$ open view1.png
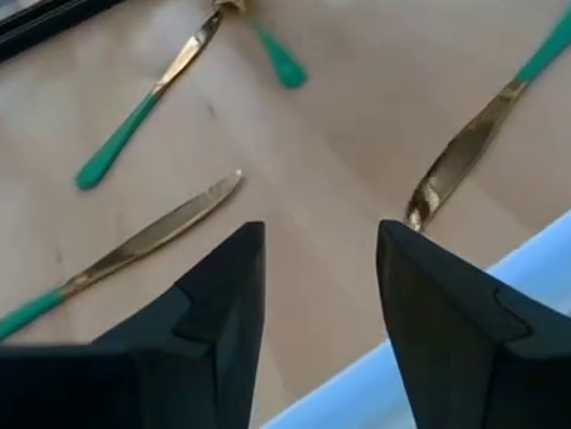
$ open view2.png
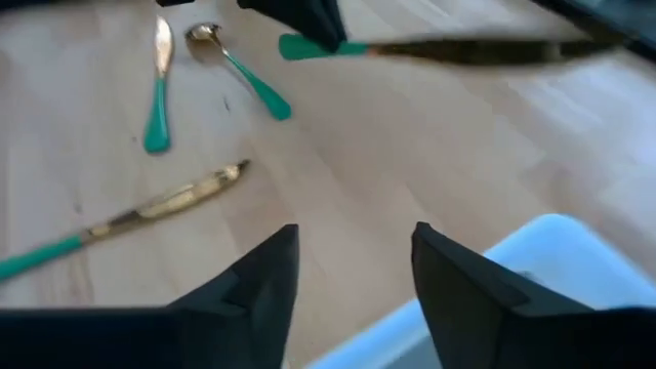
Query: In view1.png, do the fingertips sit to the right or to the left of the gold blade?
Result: right
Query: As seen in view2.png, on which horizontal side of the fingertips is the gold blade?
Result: left
